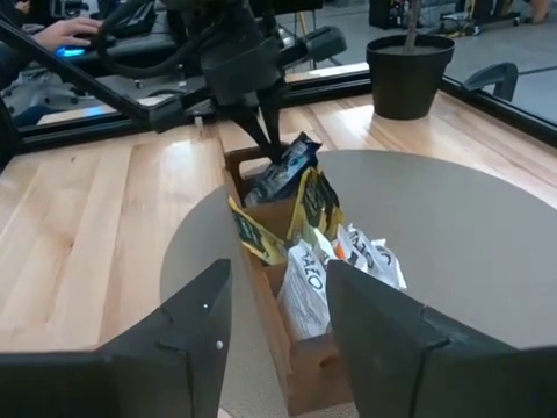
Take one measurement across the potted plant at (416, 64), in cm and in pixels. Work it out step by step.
True size ≈ 11.8 cm
Edges: (369, 44), (443, 76)
Size in the image = √((443 - 369)² + (76 - 44)²) = 81 px
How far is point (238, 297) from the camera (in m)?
0.317
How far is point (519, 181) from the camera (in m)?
0.408
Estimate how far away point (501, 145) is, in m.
0.474
